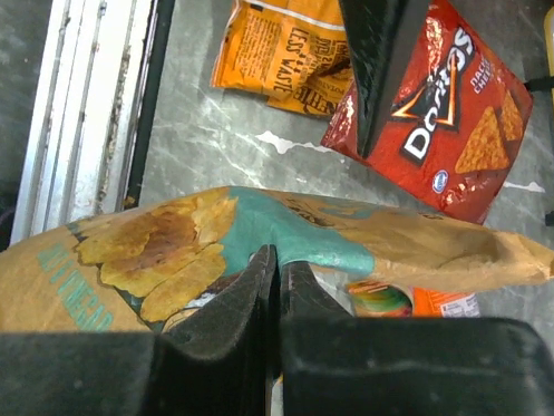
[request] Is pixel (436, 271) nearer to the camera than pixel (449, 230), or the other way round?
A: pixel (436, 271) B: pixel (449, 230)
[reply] A
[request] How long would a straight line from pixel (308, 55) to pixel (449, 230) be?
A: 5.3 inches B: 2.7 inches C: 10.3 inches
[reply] C
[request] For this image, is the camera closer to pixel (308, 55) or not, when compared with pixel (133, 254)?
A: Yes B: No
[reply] B
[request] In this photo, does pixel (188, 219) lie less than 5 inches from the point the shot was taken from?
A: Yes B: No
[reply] B
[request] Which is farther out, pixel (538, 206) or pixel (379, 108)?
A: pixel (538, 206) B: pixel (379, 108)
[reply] A
